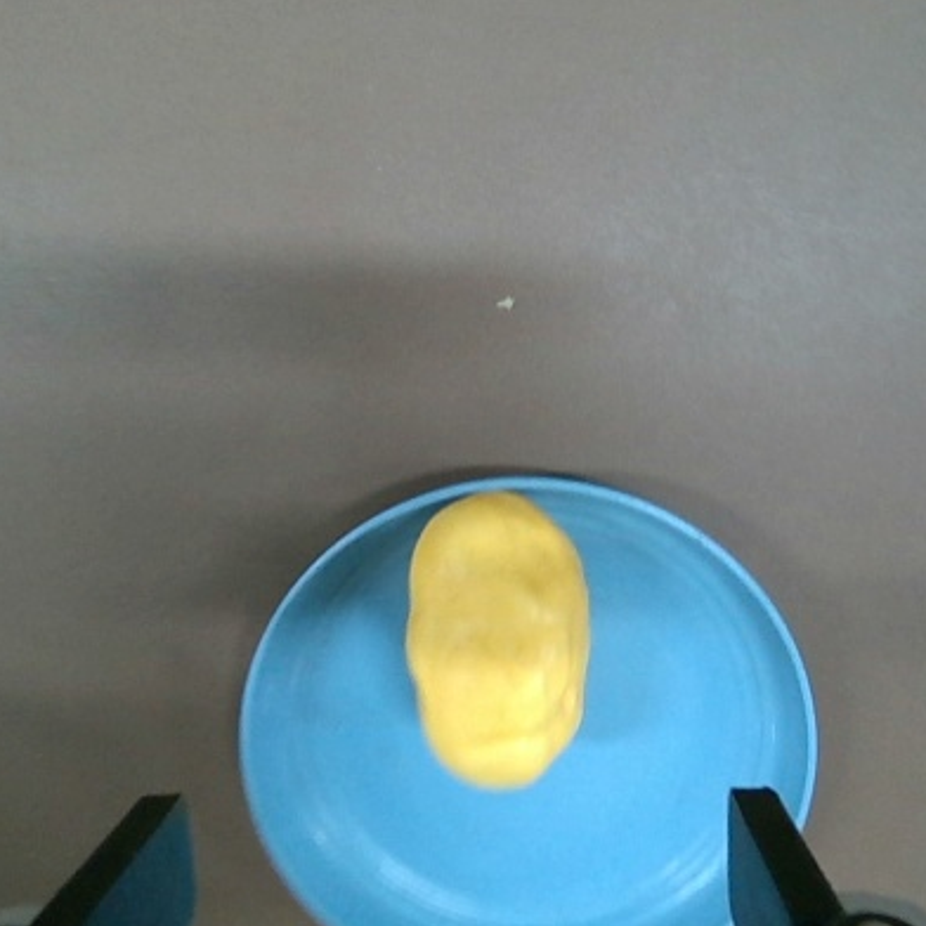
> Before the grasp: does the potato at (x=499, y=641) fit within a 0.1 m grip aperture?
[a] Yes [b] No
[a] Yes
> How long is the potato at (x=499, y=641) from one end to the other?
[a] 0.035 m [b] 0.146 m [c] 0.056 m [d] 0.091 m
[d] 0.091 m
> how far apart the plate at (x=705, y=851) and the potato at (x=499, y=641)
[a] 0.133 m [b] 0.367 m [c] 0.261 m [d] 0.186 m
[a] 0.133 m
